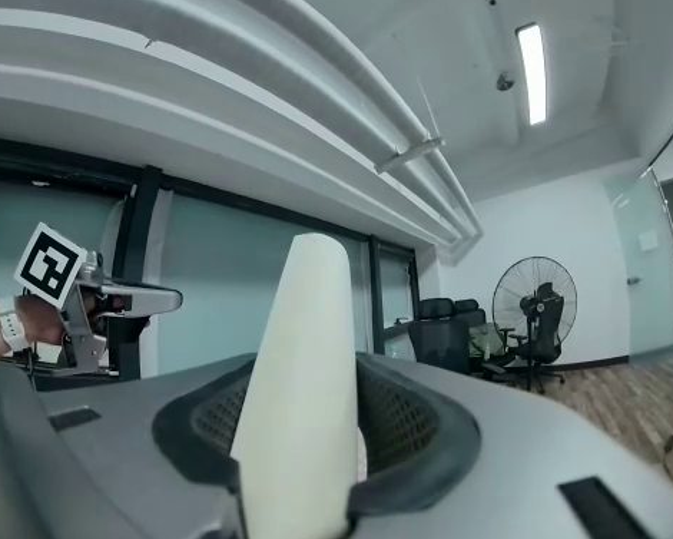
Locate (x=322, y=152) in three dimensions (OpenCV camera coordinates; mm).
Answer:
(-68, -620, 1048)

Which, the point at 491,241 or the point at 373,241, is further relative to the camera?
the point at 491,241

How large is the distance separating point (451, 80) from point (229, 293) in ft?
9.178

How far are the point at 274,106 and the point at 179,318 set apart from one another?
1.016m

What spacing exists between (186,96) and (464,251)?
346.7 cm

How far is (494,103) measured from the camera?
73.14 inches

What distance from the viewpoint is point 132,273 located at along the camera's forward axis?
0.619 metres

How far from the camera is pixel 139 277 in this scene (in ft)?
2.091

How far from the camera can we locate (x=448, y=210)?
6.264 feet

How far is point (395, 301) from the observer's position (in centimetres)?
216.0

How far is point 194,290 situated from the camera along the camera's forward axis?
2.879 ft

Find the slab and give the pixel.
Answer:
[298, 394]

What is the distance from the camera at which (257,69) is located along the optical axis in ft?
1.723

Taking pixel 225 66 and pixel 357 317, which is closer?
pixel 225 66

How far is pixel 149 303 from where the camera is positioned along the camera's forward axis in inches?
8.07

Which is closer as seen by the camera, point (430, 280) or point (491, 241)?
point (430, 280)

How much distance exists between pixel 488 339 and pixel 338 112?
8.521 feet

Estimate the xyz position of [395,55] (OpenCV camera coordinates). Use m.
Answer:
(0.569, -1.886, 1.369)
